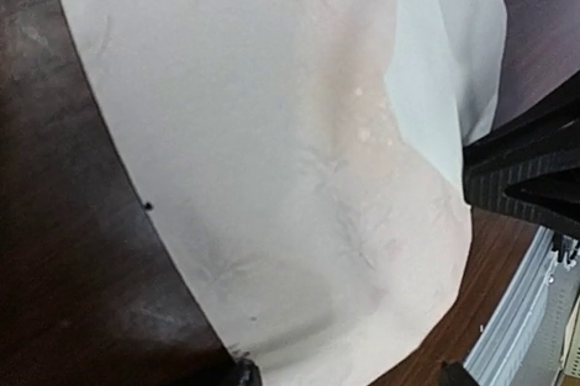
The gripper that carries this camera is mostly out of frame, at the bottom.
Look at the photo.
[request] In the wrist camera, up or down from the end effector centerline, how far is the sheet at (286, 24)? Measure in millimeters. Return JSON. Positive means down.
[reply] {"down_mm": -79}
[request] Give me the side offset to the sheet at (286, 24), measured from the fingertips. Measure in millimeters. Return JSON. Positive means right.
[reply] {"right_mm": -15}
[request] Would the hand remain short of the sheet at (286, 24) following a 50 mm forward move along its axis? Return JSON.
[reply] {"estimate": false}
